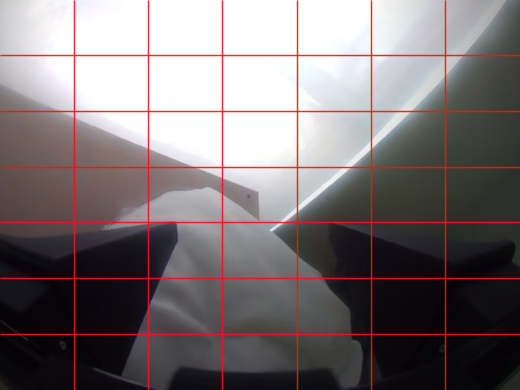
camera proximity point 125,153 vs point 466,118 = point 125,153
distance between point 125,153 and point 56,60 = 40 centimetres
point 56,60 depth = 39 centimetres
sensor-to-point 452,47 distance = 38 centimetres
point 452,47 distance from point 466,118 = 18 centimetres
